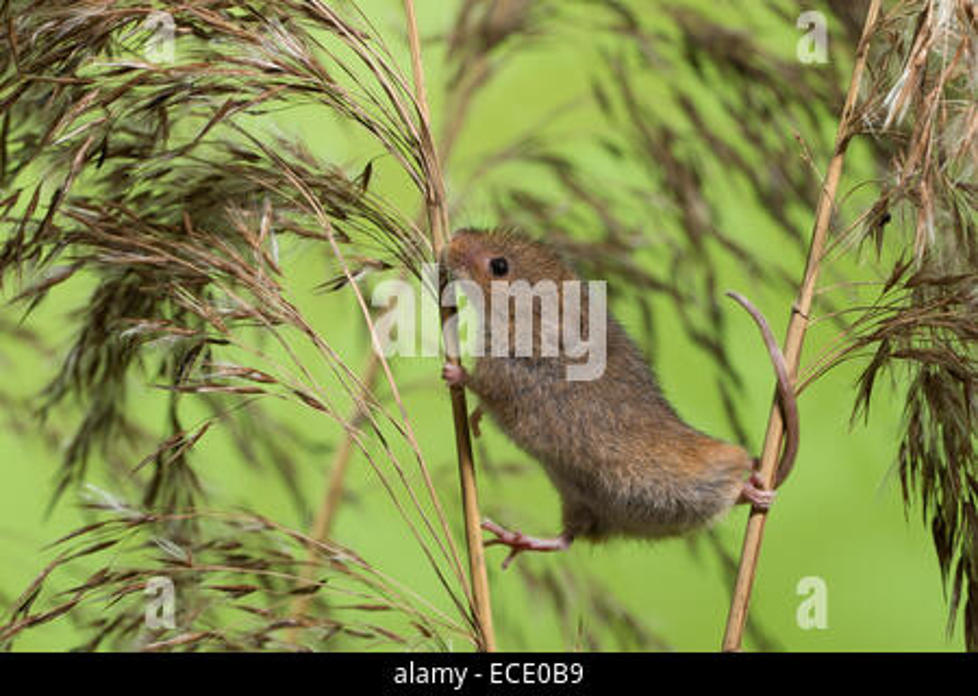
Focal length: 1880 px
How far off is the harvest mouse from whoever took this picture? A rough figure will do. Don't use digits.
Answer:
Twenty-seven centimetres
